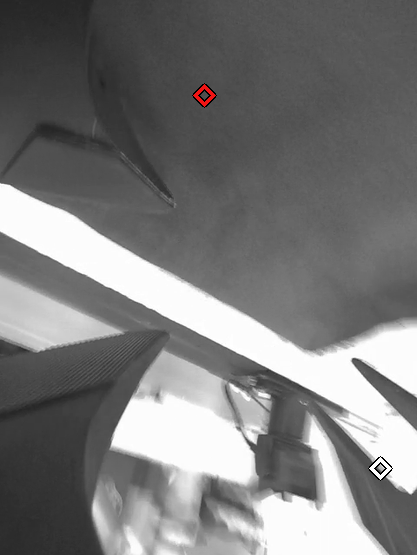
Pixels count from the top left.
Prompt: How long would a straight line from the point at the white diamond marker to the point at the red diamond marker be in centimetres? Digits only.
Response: 18.9

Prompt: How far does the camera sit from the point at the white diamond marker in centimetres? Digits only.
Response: 16.2

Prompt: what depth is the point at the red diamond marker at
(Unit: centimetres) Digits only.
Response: 13.9

